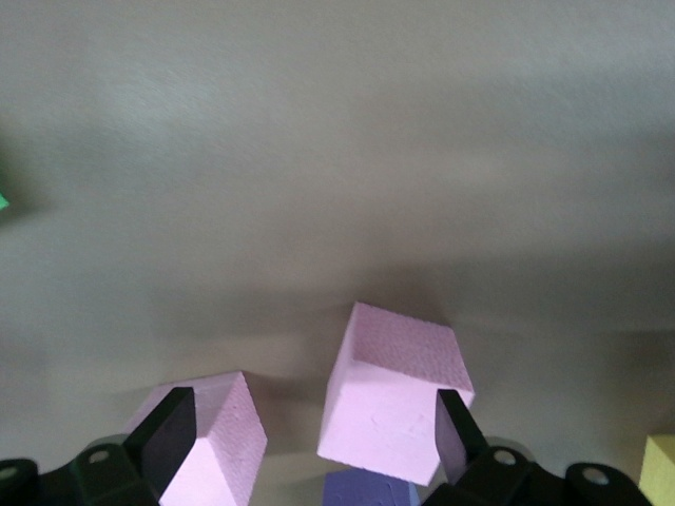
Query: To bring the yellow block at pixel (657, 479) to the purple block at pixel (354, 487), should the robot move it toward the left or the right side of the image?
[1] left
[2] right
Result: 1
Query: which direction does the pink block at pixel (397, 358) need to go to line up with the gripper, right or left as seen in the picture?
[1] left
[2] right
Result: 1
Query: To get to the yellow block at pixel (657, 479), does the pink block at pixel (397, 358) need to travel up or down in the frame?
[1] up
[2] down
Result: 2
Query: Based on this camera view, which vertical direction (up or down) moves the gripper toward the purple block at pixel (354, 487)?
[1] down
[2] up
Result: 1
